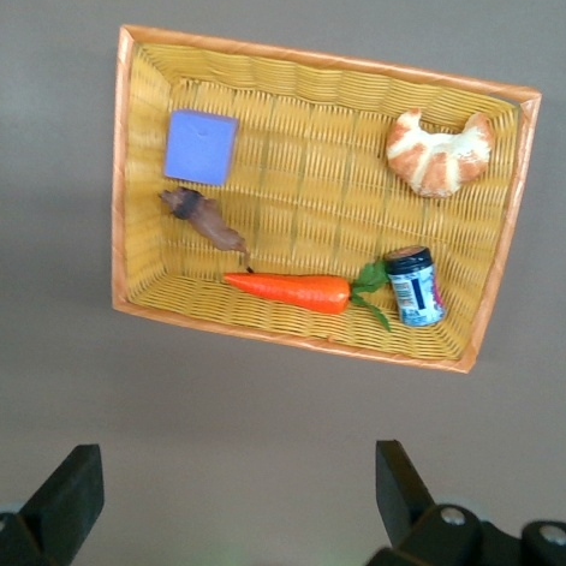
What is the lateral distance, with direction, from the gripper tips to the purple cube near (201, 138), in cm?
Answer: From here, 5.4 cm to the left.
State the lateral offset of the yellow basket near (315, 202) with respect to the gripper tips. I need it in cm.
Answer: From here, 6.3 cm to the right.
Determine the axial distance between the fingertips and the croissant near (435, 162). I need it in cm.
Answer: 30.2 cm from the fingertips.
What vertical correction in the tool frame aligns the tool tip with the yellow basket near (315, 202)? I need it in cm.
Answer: Shift 10.4 cm up.
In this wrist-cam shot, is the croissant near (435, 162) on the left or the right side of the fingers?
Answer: The answer is right.
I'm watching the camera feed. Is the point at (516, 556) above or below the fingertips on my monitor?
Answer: The point at (516, 556) appears below the fingertips in the camera image.
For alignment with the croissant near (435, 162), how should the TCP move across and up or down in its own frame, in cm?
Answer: It's 17.2 cm to the right and 13.9 cm up in the gripper's frame.
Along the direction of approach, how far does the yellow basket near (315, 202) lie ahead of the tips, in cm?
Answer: 36.9 cm in the pointing direction.
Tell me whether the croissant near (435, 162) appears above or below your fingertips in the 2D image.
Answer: The croissant near (435, 162) appears above the fingertips in the 2D image.
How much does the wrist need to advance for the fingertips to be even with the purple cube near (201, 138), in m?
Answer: Close to 0.304 m.
